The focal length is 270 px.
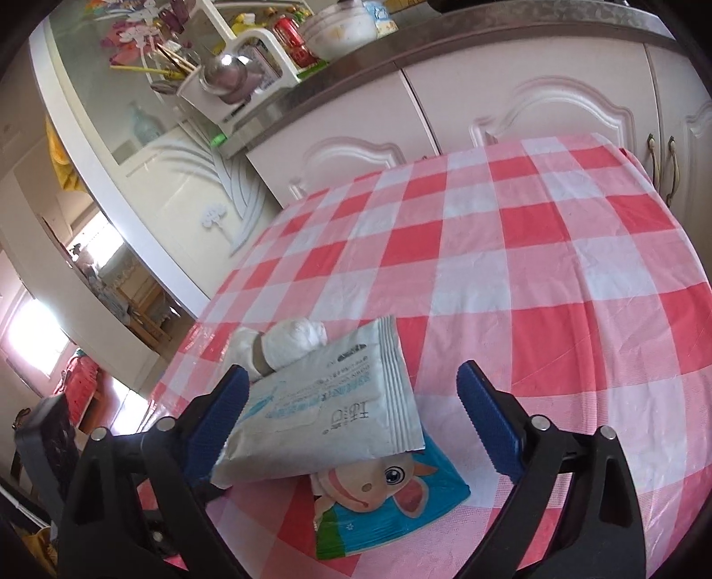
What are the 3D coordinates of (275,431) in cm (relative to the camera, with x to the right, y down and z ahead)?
(-4.1, 7.6, 12.8)

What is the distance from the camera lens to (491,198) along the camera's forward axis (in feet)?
0.75

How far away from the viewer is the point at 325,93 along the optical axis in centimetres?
36.2

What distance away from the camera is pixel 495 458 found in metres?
0.07

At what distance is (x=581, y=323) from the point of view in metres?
0.11

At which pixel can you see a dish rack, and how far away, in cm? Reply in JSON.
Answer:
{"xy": [200, 95], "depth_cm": 36.8}

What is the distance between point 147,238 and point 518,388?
0.61m

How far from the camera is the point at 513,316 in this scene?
144mm

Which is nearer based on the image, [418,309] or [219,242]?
[418,309]

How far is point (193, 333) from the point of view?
364mm

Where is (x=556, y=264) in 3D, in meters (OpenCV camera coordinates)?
(0.139, -0.018, 0.147)

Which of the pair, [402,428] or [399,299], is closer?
[402,428]

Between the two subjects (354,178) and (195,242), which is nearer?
(354,178)

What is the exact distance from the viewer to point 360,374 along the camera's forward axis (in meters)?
0.14

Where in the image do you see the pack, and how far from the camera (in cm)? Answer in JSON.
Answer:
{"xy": [329, 414], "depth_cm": 12.1}

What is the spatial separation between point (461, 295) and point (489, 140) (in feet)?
1.02

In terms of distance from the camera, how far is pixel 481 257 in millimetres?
189

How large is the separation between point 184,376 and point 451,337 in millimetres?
325

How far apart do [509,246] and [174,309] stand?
9.527ft
